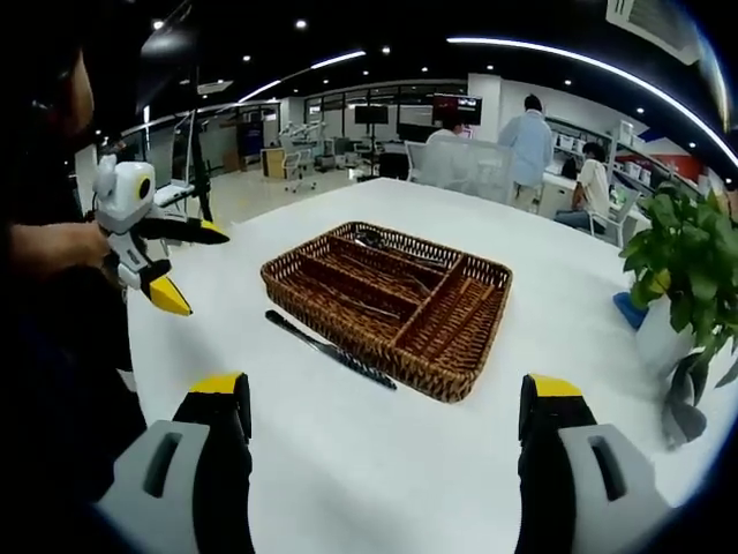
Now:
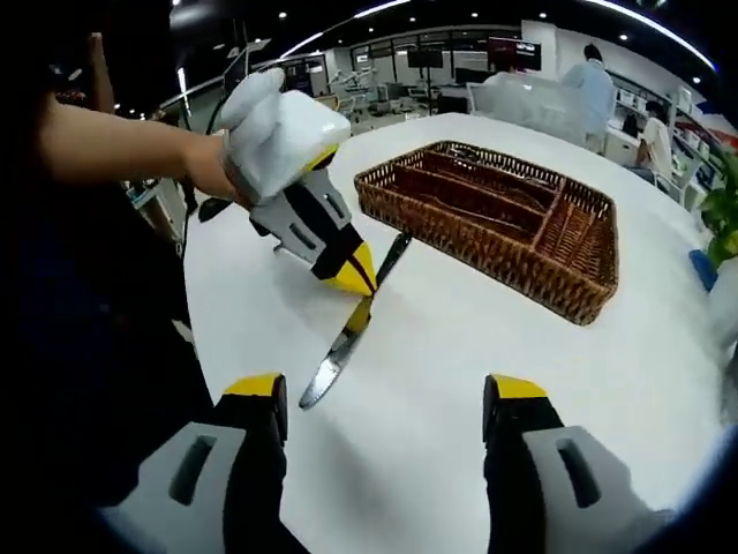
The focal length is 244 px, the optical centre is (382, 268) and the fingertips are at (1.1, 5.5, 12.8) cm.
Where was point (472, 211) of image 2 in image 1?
[358, 300]
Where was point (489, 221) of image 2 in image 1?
[369, 311]
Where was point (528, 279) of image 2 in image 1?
[393, 366]
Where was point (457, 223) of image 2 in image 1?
[332, 319]
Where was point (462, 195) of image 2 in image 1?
[353, 285]
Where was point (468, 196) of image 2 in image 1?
[357, 286]
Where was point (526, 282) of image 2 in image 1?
[392, 368]
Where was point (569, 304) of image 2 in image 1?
[431, 387]
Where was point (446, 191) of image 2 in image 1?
[340, 279]
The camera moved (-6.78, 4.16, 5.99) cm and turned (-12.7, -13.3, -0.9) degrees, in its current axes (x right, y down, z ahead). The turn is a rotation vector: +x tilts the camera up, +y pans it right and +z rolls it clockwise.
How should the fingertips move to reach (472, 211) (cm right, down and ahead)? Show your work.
In image 1: (358, 300)
Lens distortion: too large to triangulate
Depth ≈ 30.4 cm
Right of the camera ≈ 12.0 cm
Down from the camera ≈ -7.6 cm
From the fingertips = (right, down, depth) - fingertips = (12.0, -7.6, 30.4) - (1.1, 5.5, 12.8) = (10.9, -13.1, 17.6) cm
Between the fingers? no
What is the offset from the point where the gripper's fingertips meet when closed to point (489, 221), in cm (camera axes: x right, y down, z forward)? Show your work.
In image 1: (369, 311)
Lens distortion: too large to triangulate
Depth ≈ 28.8 cm
Right of the camera ≈ 13.8 cm
Down from the camera ≈ -6.1 cm
From the fingertips = (right, down, depth) - fingertips = (13.8, -6.1, 28.8) - (1.1, 5.5, 12.8) = (12.7, -11.6, 16.0) cm
Between the fingers? no
